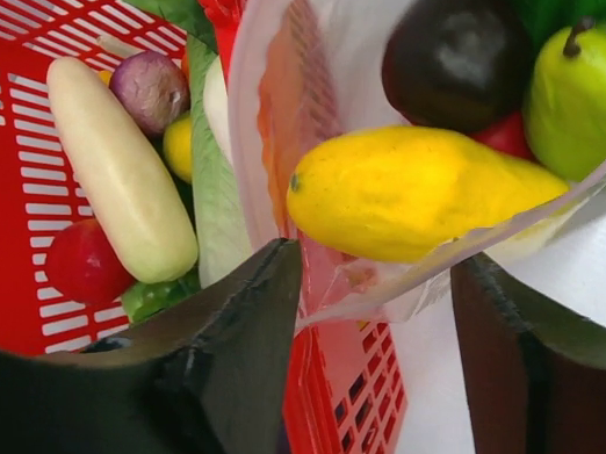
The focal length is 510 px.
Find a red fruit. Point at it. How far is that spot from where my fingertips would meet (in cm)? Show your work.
Where the fingertips would meet: at (374, 249), depth ≈ 14.9 cm
Red fruit: at (91, 278), depth ≈ 40.3 cm
Forward = object depth − fingertip depth = 40.3 − 14.9 = 25.4 cm
Right of the fingertips ≈ -23.1 cm
Down from the fingertips ≈ 5.5 cm
Straight-line distance = √(forward² + right² + down²) = √(25.4² + (-23.1)² + 5.5²) = 34.8 cm
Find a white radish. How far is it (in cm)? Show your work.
Pixel: (117, 165)
Opposite edges: (63, 58), (173, 278)
Size in pixels = √((173 − 63)² + (278 − 58)²) = 246 px
Real size ≈ 19.3 cm
Depth = focal length × real size / size in pixels = 510 × 19.3 / 246 = 40.0 cm
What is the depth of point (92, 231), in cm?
41.0
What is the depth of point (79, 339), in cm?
43.7
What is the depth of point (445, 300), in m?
0.428
